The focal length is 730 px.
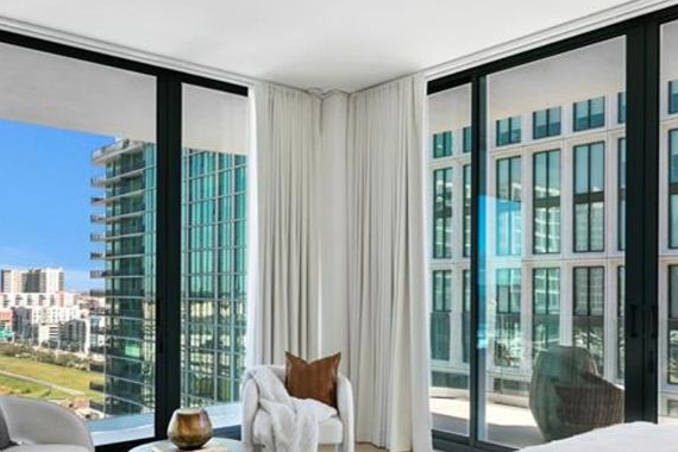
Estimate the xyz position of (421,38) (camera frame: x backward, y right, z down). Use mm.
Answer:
(-4618, 522, -1150)

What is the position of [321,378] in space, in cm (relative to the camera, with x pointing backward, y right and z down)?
(-470, -11, 101)

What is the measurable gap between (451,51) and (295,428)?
2.62 m

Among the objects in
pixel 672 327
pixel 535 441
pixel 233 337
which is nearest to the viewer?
pixel 672 327

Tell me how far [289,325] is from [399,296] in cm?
89

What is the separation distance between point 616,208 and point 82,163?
3.40 m

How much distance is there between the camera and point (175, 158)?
5.21 m

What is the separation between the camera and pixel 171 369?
5.04 metres

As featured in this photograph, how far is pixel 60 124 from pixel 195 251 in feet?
3.98

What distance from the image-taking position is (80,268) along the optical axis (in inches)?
190

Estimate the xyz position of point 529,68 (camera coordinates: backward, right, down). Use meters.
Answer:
(-4.77, 1.24, -1.01)

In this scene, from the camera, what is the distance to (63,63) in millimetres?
4880

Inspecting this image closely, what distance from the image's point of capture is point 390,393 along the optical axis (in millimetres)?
5229

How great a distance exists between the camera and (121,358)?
494 centimetres

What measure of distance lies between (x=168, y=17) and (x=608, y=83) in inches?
101

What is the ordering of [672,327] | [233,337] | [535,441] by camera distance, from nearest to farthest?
1. [672,327]
2. [535,441]
3. [233,337]

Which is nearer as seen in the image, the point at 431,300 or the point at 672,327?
the point at 672,327

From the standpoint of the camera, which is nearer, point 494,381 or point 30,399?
point 30,399

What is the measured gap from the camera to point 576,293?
4301mm

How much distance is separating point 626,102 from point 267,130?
2606mm

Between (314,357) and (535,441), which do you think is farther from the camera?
(314,357)

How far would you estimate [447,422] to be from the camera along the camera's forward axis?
5.13m

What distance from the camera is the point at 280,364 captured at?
211 inches
